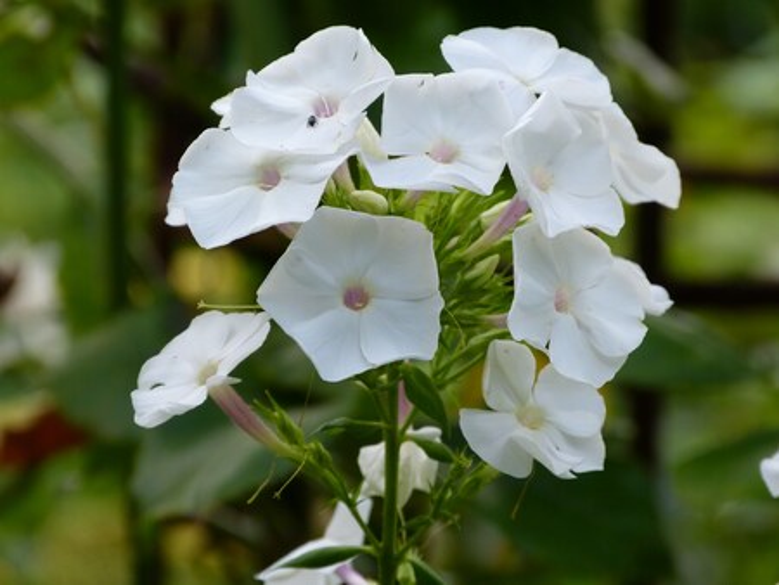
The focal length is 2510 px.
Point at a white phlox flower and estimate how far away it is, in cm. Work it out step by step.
Pixel: (244, 187)
Edge pixels: (170, 198), (352, 151)
Size in pixels = √((352 − 170)² + (198 − 151)²) = 188 px
Actual size ≈ 2.8 cm
Distance = focal length × actual size / size in pixels = 2510 × 2.8 / 188 = 37.4 cm
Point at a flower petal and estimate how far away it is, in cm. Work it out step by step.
Pixel: (495, 440)
Edge pixels: (464, 409), (528, 475)
Size in pixels = √((528 − 464)² + (475 − 409)²) = 92 px
Actual size ≈ 1.4 cm
Distance = focal length × actual size / size in pixels = 2510 × 1.4 / 92 = 38.2 cm
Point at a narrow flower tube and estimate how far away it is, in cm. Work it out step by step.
Pixel: (244, 417)
Edge pixels: (212, 388), (283, 452)
Size in pixels = √((283 − 212)² + (452 − 388)²) = 96 px
Actual size ≈ 1.5 cm
Distance = focal length × actual size / size in pixels = 2510 × 1.5 / 96 = 39.2 cm
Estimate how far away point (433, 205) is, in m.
0.395
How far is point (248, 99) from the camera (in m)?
0.381
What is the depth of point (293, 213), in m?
0.363
